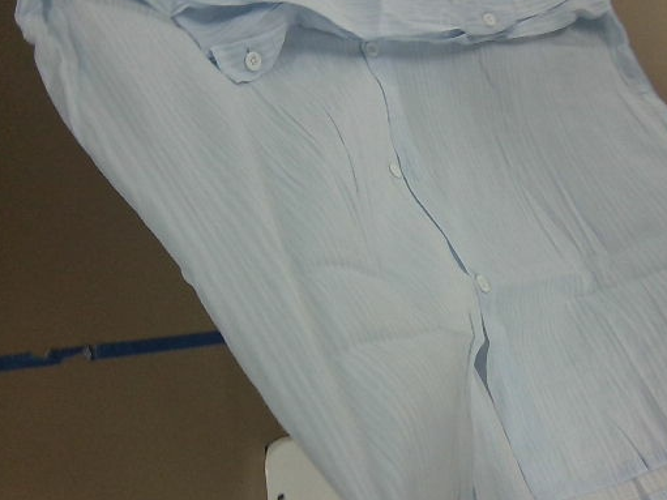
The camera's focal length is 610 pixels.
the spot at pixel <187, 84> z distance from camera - 13 inches
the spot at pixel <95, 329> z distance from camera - 15 inches
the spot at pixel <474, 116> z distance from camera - 18 inches
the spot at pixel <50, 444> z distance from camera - 14 inches
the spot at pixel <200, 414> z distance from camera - 16 inches
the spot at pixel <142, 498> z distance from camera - 15 inches
